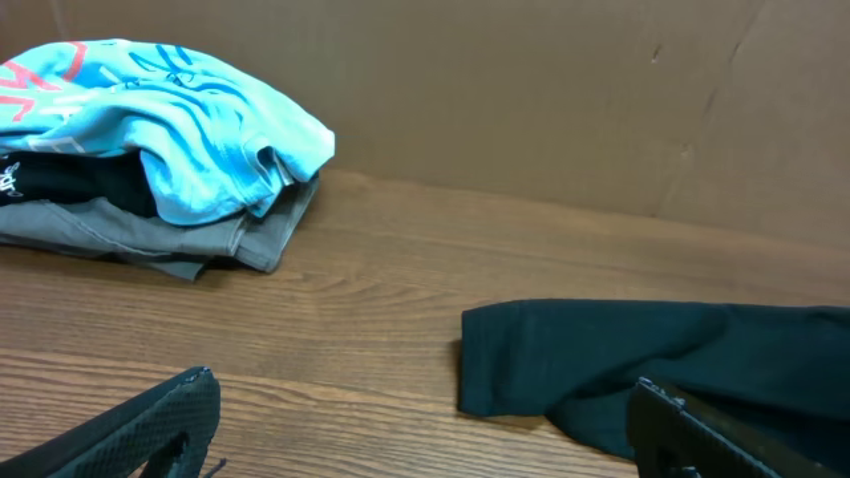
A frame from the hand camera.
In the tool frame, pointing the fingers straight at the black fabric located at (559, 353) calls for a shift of 3.7 inches right and 5.4 inches down.
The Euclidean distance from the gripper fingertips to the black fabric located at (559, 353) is 9.4 inches.
